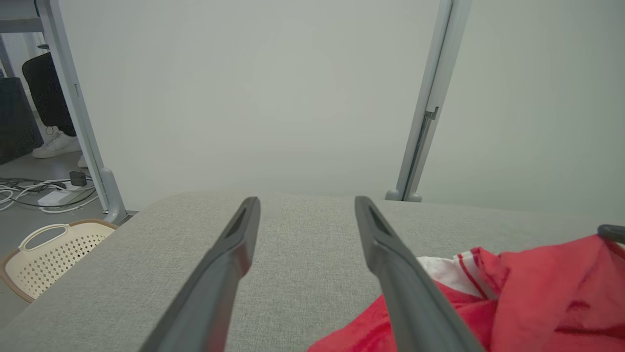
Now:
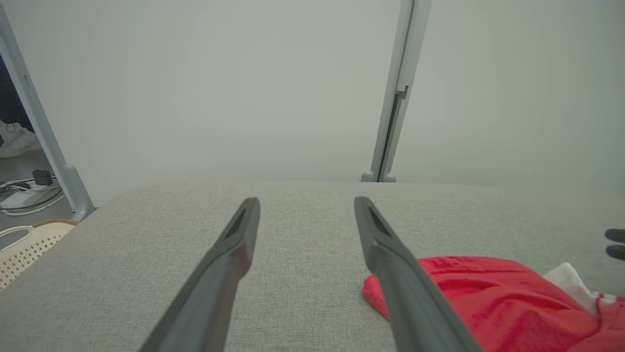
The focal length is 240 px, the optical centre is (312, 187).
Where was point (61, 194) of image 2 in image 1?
[94, 196]
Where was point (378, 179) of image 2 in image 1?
[403, 198]
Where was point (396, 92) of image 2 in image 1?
[426, 112]
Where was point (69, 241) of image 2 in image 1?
[114, 242]
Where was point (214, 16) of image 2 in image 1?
[254, 37]
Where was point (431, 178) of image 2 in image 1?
[458, 199]
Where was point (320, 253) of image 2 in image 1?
[358, 271]
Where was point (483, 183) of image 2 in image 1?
[512, 208]
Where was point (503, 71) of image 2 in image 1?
[536, 96]
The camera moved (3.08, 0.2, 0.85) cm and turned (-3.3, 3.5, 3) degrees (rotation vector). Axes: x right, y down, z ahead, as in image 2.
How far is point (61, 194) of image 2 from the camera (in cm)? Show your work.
Same point in image 1: (94, 196)
Lens distortion: too large to triangulate
Depth ~ 102.4 cm
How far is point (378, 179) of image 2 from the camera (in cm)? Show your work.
Same point in image 1: (403, 198)
Lens distortion: small
Without the rotation = (403, 198) rotated by (3.3, -3.5, -3) degrees = (387, 180)
Shift in x = 387 - 378 = 9 px, too small to triangulate
Depth ~ 80.4 cm
